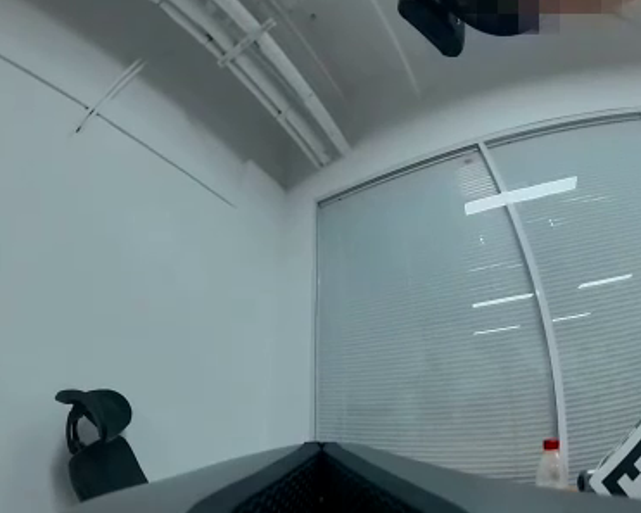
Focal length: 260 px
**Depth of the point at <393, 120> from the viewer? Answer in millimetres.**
1783 millimetres

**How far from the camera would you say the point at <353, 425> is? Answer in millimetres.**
989 millimetres

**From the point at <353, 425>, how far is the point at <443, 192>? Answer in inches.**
49 inches

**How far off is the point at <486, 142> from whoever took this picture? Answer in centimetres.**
130 centimetres

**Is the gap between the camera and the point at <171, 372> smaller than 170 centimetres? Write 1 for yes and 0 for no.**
1

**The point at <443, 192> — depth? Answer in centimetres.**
132 centimetres

